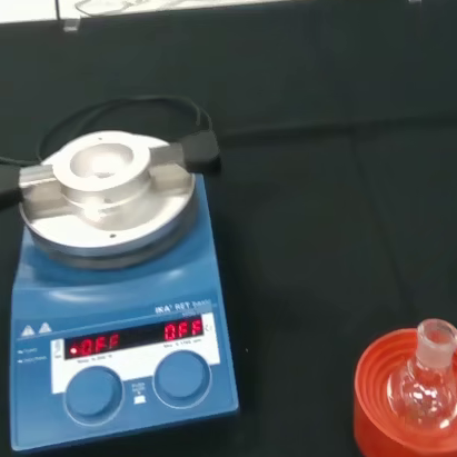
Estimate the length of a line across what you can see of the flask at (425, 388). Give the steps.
Physical size ≈ 7.7 cm
Endpoints: (425, 320), (425, 430)
Size in the image = 430 - 320 = 110 px
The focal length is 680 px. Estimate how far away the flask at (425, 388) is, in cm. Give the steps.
Distance from the camera = focal length * physical size / size in the image = 680 * 7.7 / 110 = 47.6 cm
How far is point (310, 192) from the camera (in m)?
0.686
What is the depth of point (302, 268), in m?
0.610
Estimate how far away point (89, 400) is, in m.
0.473
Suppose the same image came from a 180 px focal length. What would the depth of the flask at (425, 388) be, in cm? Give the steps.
Distance from the camera = focal length * physical size / size in the image = 180 * 7.7 / 110 = 12.6 cm
